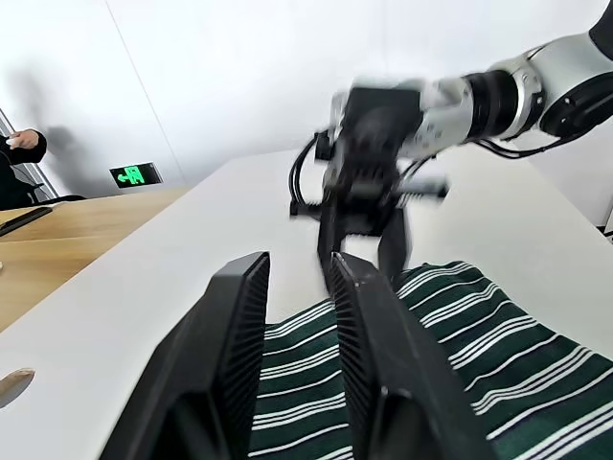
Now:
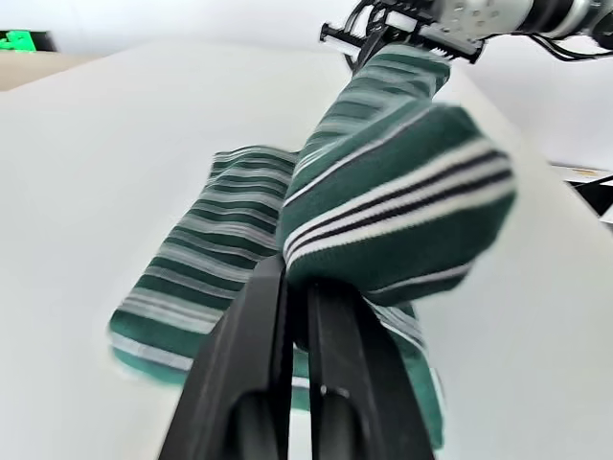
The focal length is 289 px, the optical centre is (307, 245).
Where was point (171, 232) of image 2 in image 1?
hidden
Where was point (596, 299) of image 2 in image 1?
out of view
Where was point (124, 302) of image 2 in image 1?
hidden
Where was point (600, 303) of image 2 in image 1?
out of view
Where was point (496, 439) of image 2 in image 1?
out of view
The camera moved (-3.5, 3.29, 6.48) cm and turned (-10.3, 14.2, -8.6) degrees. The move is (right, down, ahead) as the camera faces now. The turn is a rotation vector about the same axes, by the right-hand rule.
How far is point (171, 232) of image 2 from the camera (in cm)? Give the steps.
Match in image 1: hidden, so can't triangulate
Depth by eye ≈ 19.6 cm
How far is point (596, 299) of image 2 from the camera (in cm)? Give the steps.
Match in image 1: out of view, so can't triangulate
Depth by eye ≈ 19.2 cm
